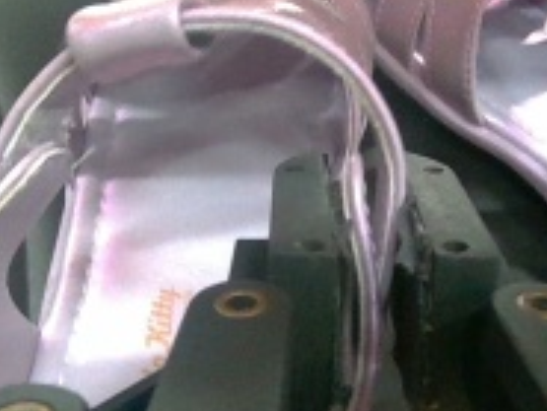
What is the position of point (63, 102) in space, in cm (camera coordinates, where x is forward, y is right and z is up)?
(11.4, -3.6, 1.8)

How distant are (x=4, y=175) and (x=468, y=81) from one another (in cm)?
11.4

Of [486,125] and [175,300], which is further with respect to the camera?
[486,125]

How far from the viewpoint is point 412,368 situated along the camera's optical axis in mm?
84

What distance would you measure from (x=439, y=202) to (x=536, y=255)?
8.2cm

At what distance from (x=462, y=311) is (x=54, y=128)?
7.6 cm

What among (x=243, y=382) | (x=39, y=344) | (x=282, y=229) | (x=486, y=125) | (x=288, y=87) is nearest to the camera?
(x=243, y=382)

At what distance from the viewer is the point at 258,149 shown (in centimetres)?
14.4

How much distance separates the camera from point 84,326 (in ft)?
0.38

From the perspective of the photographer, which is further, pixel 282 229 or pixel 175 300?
pixel 175 300

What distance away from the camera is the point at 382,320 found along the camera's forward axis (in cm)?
9.2

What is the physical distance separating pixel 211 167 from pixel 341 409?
0.234 ft

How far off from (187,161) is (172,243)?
22 mm

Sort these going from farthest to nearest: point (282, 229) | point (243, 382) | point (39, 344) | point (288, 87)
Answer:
point (288, 87)
point (39, 344)
point (282, 229)
point (243, 382)

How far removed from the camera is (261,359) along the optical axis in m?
0.07

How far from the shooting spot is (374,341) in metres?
0.09

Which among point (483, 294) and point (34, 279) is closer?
point (483, 294)

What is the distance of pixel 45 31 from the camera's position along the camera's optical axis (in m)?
0.20

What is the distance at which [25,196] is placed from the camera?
0.340ft

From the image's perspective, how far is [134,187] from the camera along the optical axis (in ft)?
0.46

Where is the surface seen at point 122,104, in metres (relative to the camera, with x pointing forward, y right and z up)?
(0.143, -0.033, 0.022)

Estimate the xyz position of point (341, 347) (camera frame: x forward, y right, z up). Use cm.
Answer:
(8.6, 0.9, -1.9)

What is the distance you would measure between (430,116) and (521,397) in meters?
0.13
